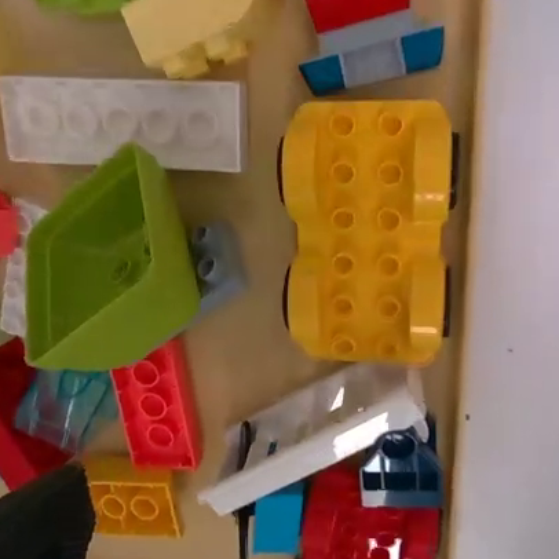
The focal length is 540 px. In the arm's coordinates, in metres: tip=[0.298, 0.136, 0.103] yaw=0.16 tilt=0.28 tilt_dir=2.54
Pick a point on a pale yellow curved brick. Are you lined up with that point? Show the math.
Pale yellow curved brick: pixel (194, 18)
Spot straight below the gripper: (395, 314)
Gap right in the image ≈ -0.064 m
Gap up in the image ≈ 0.098 m
Image right, in the arm's axes = (cos(yaw), sin(yaw)) = (cos(0.16), sin(0.16)) = (0.987, 0.159)
Image up, in the arm's axes = (-sin(yaw), cos(yaw)) = (-0.159, 0.987)
Move = gap right × image right + gap up × image up = -0.064 × (0.987, 0.159) + 0.098 × (-0.159, 0.987) = (-0.079, 0.087) m
Goal = tip + move = (0.298, 0.136) + (-0.079, 0.087) = (0.219, 0.223) m
Distance to move = √((-0.079)² + 0.087²) = 0.118 m
Lined up (within 0.02 m)? 0.118 ≥ 0.02, so no
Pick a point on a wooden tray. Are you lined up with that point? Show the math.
Wooden tray: pixel (267, 332)
Spot straight below the gripper: (395, 314)
Gap right in the image ≈ -0.058 m
Gap up in the image ≈ -0.018 m
Image right, in the arm's axes = (cos(yaw), sin(yaw)) = (cos(0.16), sin(0.16)) = (0.987, 0.159)
Image up, in the arm's axes = (-sin(yaw), cos(yaw)) = (-0.159, 0.987)
Move = gap right × image right + gap up × image up = -0.058 × (0.987, 0.159) + (-0.018) × (-0.159, 0.987) = (-0.054, -0.027) m
Goal = tip + move = (0.298, 0.136) + (-0.054, -0.027) = (0.244, 0.109) m
Distance to move = √((-0.054)² + (-0.027)²) = 0.060 m
Lined up (within 0.02 m)? 0.060 ≥ 0.02, so no
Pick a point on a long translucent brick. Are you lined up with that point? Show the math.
Long translucent brick: pixel (120, 123)
Spot straight below the gripper: (395, 314)
Gap right in the image ≈ -0.105 m
Gap up in the image ≈ 0.069 m
Image right, in the arm's axes = (cos(yaw), sin(yaw)) = (cos(0.16), sin(0.16)) = (0.987, 0.159)
Image up, in the arm's axes = (-sin(yaw), cos(yaw)) = (-0.159, 0.987)
Move = gap right × image right + gap up × image up = -0.105 × (0.987, 0.159) + 0.069 × (-0.159, 0.987) = (-0.115, 0.051) m
Goal = tip + move = (0.298, 0.136) + (-0.115, 0.051) = (0.183, 0.187) m
Distance to move = √((-0.115)² + 0.051²) = 0.126 m
Lined up (within 0.02 m)? 0.126 ≥ 0.02, so no
